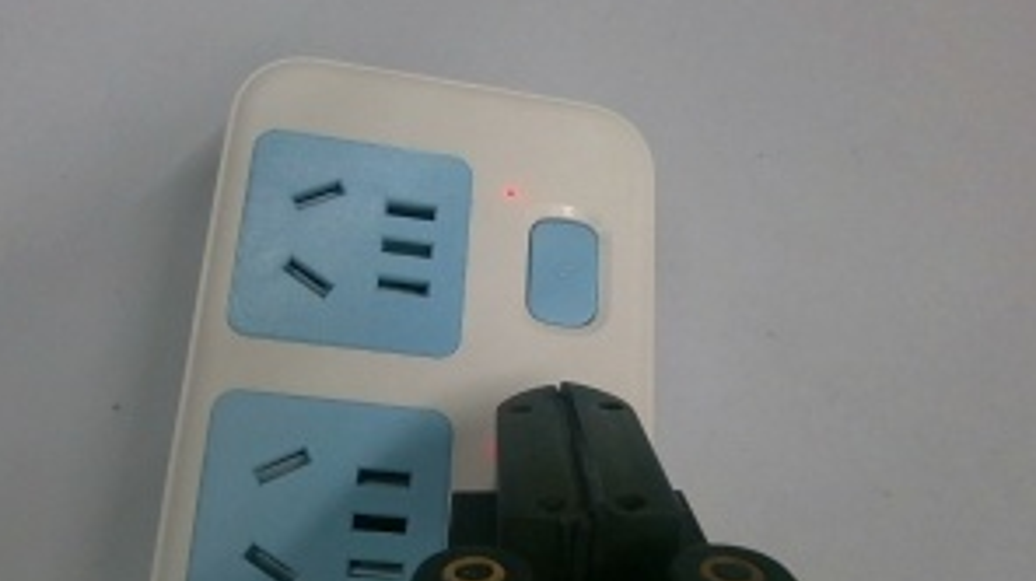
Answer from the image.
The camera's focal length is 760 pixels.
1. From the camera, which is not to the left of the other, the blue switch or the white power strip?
The blue switch
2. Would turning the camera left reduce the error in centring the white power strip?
Yes
